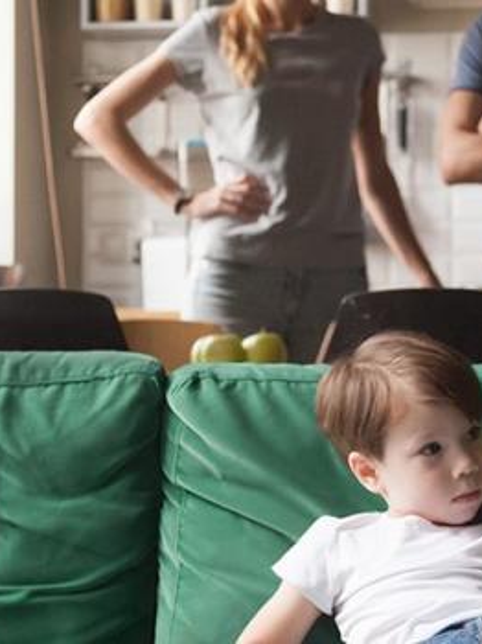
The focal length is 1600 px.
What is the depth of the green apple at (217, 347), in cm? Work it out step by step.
Edges: (189, 351), (243, 350)
Real size ≈ 8.1 cm
Size in pixels = √((243 − 189)² + (351 − 350)²) = 54 px
Depth = focal length × real size / size in pixels = 1600 × 8.1 / 54 = 240.0 cm
